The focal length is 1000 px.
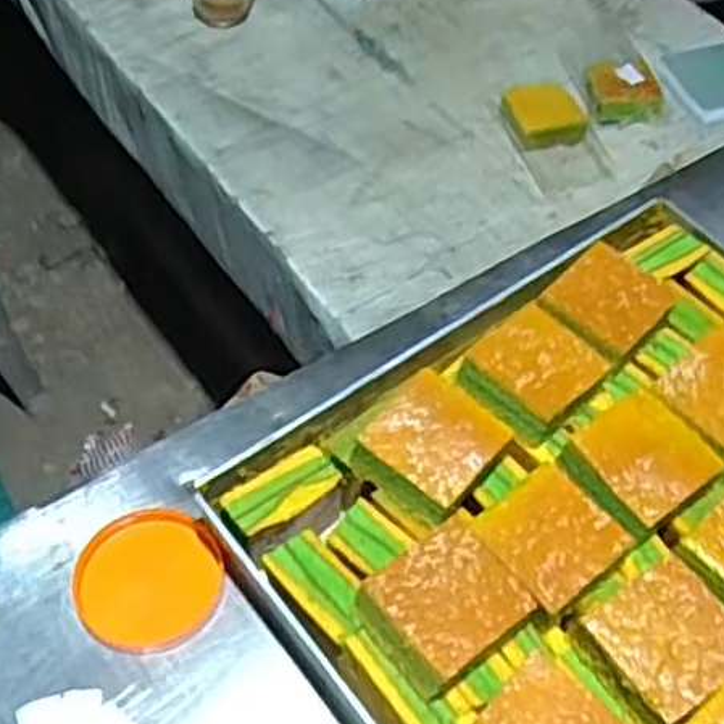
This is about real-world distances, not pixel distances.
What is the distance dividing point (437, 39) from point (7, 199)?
3.692 feet

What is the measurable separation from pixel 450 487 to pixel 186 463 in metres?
0.222

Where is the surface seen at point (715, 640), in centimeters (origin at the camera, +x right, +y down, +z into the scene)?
(19.5, 15.4, 54.6)

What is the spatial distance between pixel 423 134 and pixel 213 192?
237 mm

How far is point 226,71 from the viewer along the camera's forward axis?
1159mm

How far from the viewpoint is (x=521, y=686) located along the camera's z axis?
53.4 cm

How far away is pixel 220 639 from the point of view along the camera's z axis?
0.655 metres

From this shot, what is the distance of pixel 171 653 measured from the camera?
645 millimetres

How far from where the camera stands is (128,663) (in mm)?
641

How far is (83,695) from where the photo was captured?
62.7cm

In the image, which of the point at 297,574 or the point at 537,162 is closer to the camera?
the point at 297,574

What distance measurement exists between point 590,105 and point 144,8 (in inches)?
21.01

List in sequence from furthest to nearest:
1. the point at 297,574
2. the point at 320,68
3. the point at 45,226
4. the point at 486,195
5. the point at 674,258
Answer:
1. the point at 45,226
2. the point at 320,68
3. the point at 486,195
4. the point at 674,258
5. the point at 297,574

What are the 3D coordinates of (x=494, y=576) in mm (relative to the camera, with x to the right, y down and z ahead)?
(76, 123, 568)

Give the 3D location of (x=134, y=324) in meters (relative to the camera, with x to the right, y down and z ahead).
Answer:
(-0.418, -0.068, 1.849)

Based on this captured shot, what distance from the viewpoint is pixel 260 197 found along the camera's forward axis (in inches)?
40.23

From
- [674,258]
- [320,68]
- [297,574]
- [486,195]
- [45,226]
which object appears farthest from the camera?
[45,226]

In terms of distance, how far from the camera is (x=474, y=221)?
101.7cm

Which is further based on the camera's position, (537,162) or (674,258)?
(537,162)

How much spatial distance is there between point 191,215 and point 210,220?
2.36 inches

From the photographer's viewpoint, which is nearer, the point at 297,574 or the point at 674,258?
the point at 297,574

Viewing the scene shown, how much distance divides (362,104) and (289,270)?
0.271 meters

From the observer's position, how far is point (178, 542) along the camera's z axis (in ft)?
2.266
